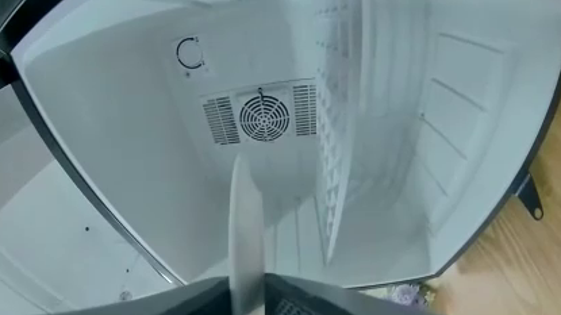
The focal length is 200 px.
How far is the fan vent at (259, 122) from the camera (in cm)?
33.2
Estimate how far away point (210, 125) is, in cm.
34.2
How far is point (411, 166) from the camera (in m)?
0.302
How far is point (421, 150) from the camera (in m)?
0.271
